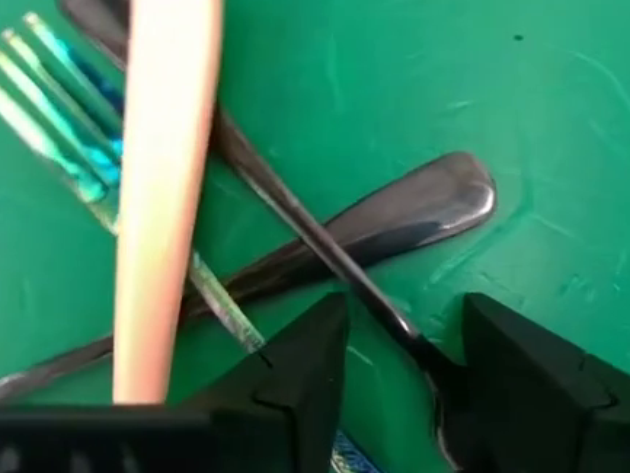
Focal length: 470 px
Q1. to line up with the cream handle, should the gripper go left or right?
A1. left

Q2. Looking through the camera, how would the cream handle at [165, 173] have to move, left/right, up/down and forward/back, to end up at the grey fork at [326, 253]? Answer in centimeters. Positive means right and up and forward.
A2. 2.7, -1.5, 1.5

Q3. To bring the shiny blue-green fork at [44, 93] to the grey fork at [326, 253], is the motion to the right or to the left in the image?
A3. right

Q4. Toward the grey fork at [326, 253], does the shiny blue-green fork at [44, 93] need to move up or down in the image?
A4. down

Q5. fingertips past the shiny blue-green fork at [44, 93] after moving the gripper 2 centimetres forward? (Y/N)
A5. Y

